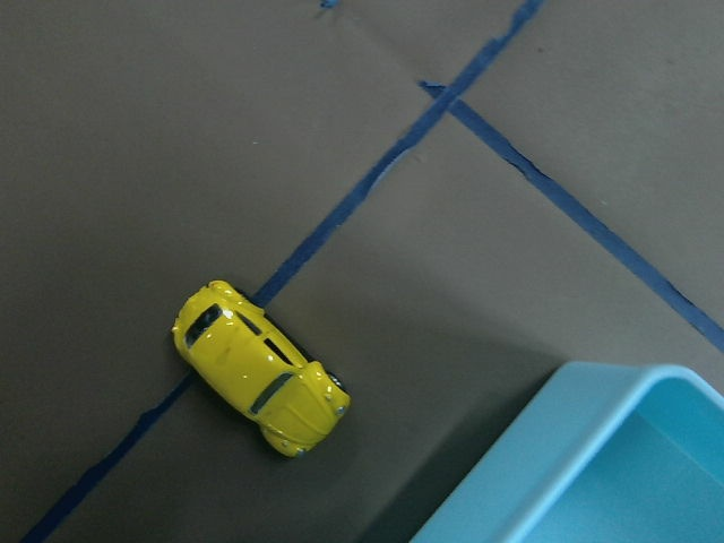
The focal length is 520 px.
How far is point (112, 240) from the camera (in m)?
0.308
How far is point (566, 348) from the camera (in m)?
0.292
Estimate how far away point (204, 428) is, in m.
0.300
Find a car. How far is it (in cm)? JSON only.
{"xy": [224, 336], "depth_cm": 26.1}
